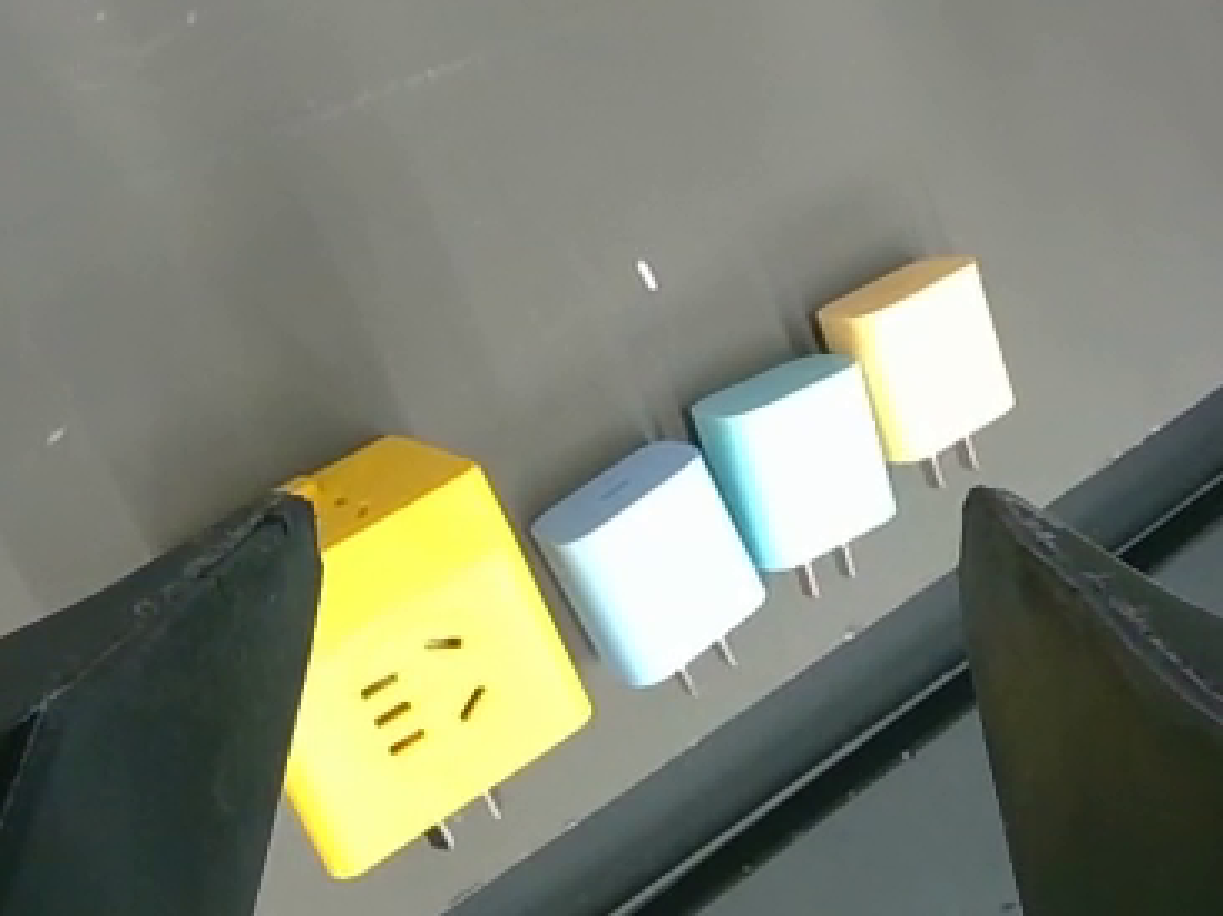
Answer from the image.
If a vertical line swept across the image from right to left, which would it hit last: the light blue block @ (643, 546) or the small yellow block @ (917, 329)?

the light blue block

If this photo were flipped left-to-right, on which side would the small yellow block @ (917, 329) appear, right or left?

left

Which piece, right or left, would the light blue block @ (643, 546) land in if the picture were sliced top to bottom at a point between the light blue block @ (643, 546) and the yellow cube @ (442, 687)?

right

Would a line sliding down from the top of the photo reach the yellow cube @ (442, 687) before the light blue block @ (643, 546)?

no

